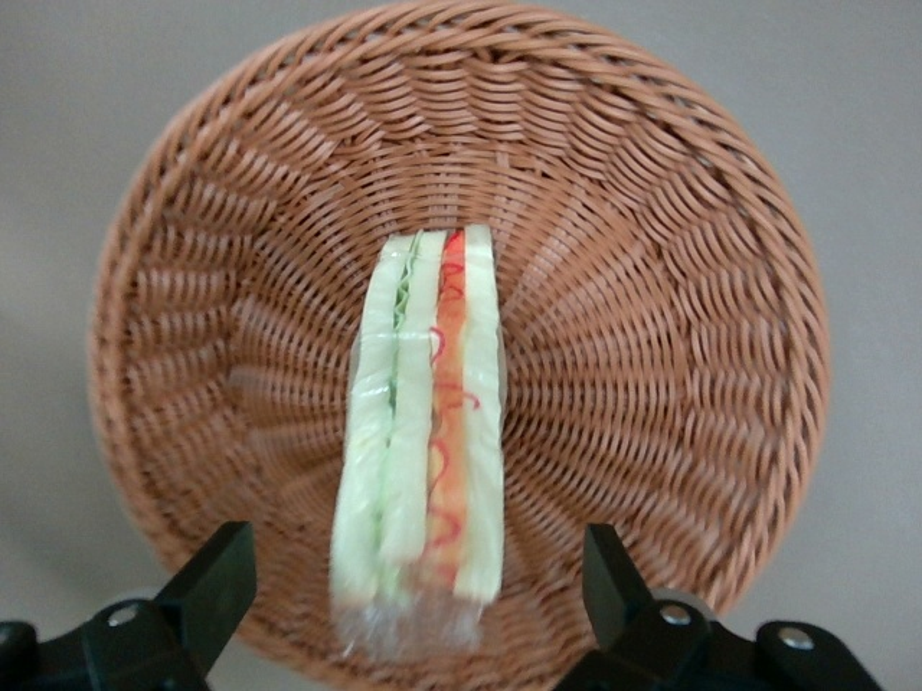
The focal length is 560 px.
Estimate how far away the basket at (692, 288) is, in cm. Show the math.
Actual size ~ 28.8 cm
Opposite edges: (91, 345), (827, 345)
Size in the image = 827 - 91 = 736 px
Depth = focal length * actual size / size in the image = 560 * 28.8 / 736 = 21.9 cm
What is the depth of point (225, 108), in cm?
20.4
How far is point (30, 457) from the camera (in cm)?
30.8
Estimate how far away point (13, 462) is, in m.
0.310
